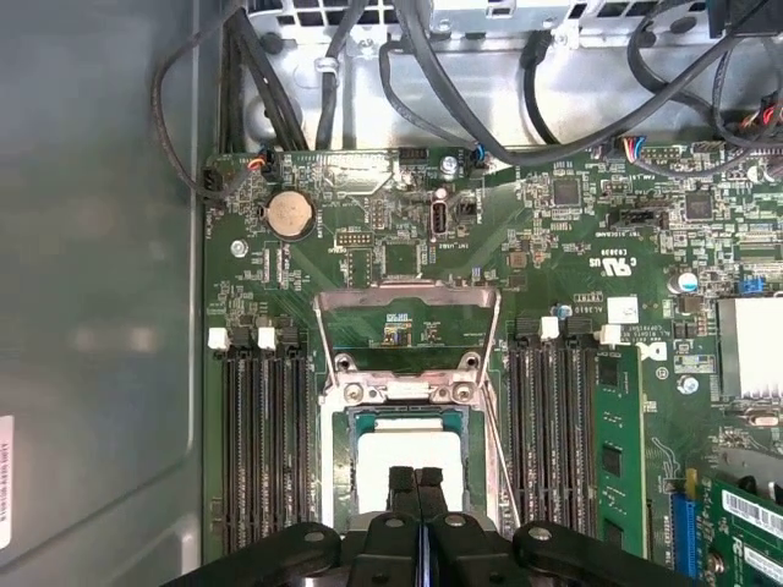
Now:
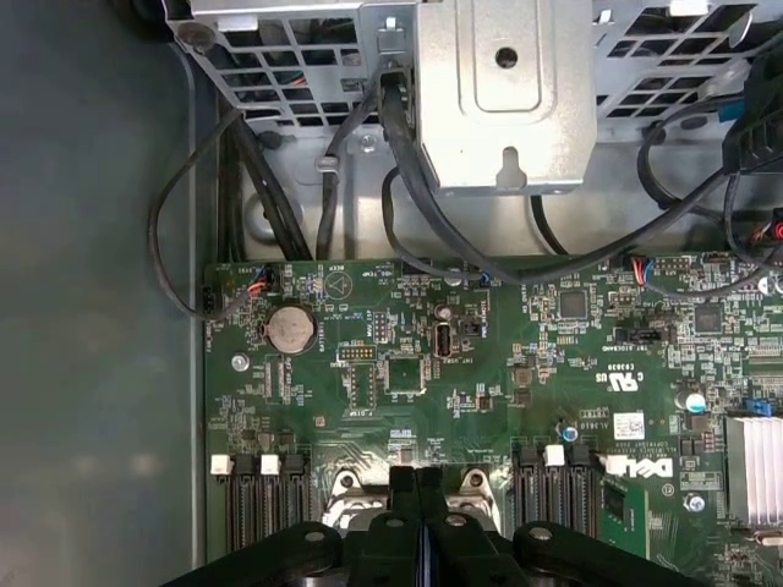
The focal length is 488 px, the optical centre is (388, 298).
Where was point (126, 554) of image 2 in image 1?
[123, 394]
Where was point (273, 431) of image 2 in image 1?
[271, 316]
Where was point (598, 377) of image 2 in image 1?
[592, 262]
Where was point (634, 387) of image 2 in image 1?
[627, 271]
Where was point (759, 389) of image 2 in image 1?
[750, 274]
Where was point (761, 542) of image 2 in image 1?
[754, 423]
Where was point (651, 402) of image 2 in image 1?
[644, 287]
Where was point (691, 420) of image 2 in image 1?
[684, 302]
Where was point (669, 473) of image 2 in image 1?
[663, 357]
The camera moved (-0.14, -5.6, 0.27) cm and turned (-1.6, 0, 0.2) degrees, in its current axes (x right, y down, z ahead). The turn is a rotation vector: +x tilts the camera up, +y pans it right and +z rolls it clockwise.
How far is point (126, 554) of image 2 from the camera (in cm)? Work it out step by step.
Same point in image 1: (123, 394)
Lens distortion: small
Corrected for the turn = (123, 394) rotated by (1.6, 0, -0.2) degrees = (125, 381)
Parallax in y = 381 - 554 = -173 px
Pixels from centre = 381 - 298 = 83 px
Depth = (focal length · move down - pixels from centre · move ahead) / parallax = (488 · (-5.6) - 83 · 0.27) / (-173) = (-2732.8 - 22.41) / (-173) = -2755.21 / (-173) = 15.9 cm
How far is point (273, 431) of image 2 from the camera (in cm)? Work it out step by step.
Same point in image 1: (271, 316)
Lens distortion: small
Corrected for the turn = (271, 316) rotated by (1.6, 0, -0.2) degrees = (271, 303)
Parallax in y = 303 - 431 = -128 px
Pixels from centre = 303 - 298 = 5 px
Depth = (focal length · move down - pixels from centre · move ahead) / parallax = (488 · (-5.6) - 5 · 0.27) / (-128) = (-2732.8 - 1.35) / (-128) = -2734.15 / (-128) = 21.4 cm
